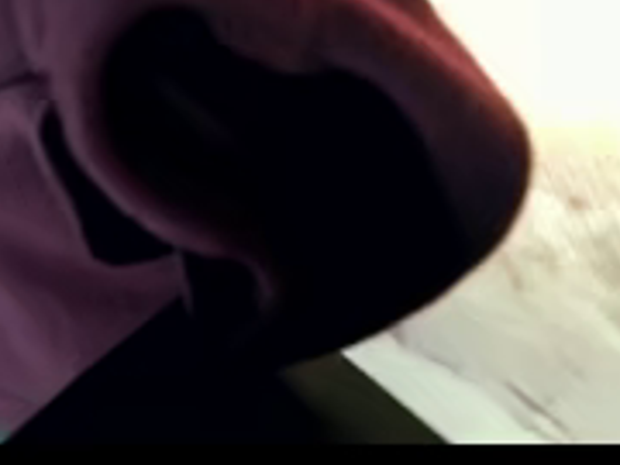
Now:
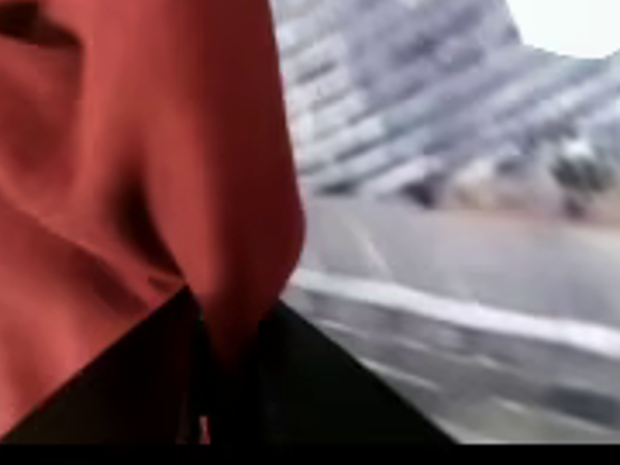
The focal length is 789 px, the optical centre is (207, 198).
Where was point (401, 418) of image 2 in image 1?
on the gripper
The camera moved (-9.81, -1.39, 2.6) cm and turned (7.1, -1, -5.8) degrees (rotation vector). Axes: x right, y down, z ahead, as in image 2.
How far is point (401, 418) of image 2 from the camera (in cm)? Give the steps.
In image 1: it moves with the camera, so can't triangulate
Estimated depth ≈ 10.6 cm
